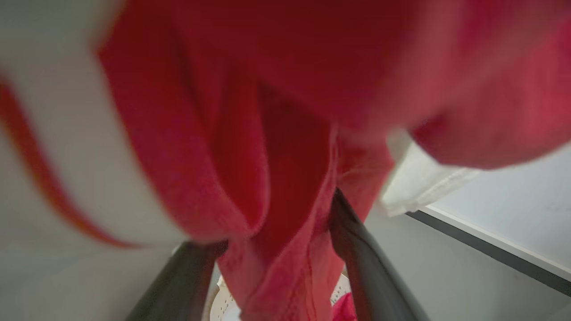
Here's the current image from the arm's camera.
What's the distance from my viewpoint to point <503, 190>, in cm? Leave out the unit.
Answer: 49.6
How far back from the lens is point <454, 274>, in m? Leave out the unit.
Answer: 0.522
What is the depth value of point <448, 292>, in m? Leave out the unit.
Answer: 0.491
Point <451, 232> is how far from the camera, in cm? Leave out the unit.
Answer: 60.5
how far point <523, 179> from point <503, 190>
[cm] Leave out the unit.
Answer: 4.7
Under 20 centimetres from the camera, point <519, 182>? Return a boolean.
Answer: False
